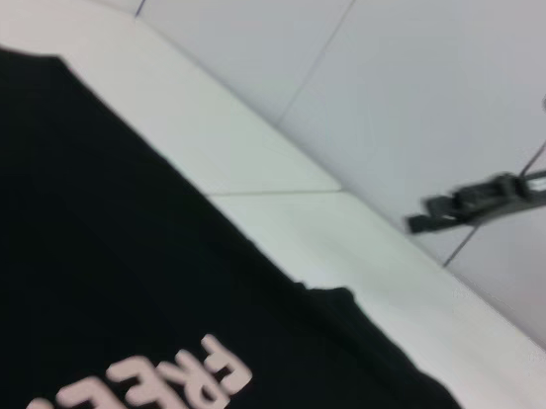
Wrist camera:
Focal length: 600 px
[request] is the spot at pixel (94,153) more distant from the lens than the spot at pixel (403,176)
True or false?
[reply] false
[request] Estimate the distance that separates the spot at pixel (415,156) and the spot at pixel (403,176). Reply in plain English.
[reply] Straight line: 3.7 cm.
[request] If you measured straight from the spot at pixel (491,244) to the spot at pixel (414,329) with a ruler, what would you get? Reply in plain English.
[reply] Approximately 29.0 cm.
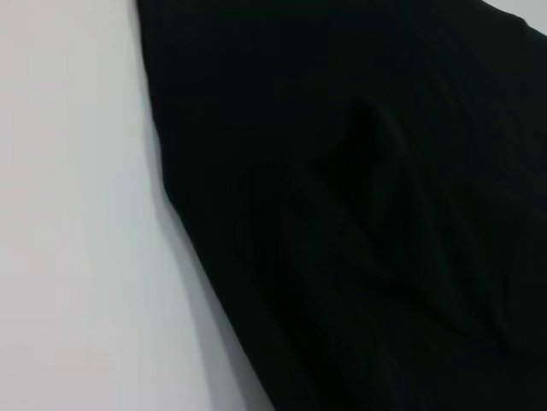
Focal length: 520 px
[request] is the spot at pixel (373,45) more distant from the lens than the spot at pixel (459,34)
True or false?
[reply] false
[request] Estimate the distance that separates the spot at pixel (29,371) and the spot at pixel (506,55). Reply in plain English.
[reply] Straight line: 47.3 cm.
[request] If you measured straight from the spot at pixel (373,45) to the spot at pixel (471,15) with a ruler, what would you get? Reply in plain English.
[reply] Approximately 15.2 cm.
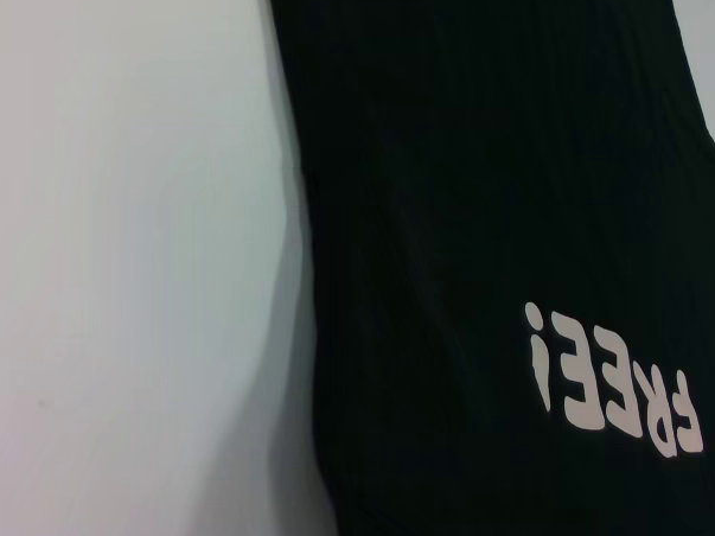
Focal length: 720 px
[request] is the spot at pixel (358,185) more distant from the lens than the spot at pixel (63,490)
True or false?
[reply] true
[request] Estimate the distance that separates the spot at pixel (289,167) and the spot at pixel (708,270). Reply in plain English.
[reply] Straight line: 38.9 cm.
[request] If you measured straight from the spot at pixel (358,185) to the spot at pixel (63,490) with a ruler, what would you get? Reply in plain English.
[reply] Approximately 13.7 cm.
